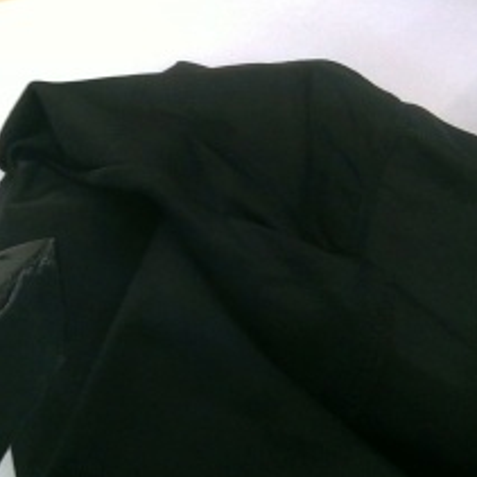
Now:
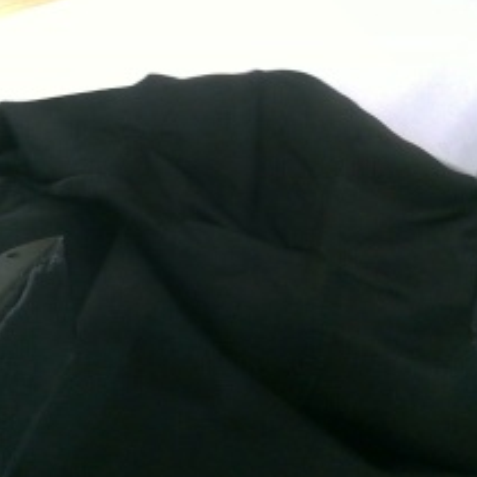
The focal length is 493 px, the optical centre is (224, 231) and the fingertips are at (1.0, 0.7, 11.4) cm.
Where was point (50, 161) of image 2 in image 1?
[86, 147]
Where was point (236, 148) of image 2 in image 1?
[285, 141]
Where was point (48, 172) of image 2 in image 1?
[83, 159]
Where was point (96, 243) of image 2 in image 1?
[134, 236]
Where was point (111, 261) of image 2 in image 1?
[151, 256]
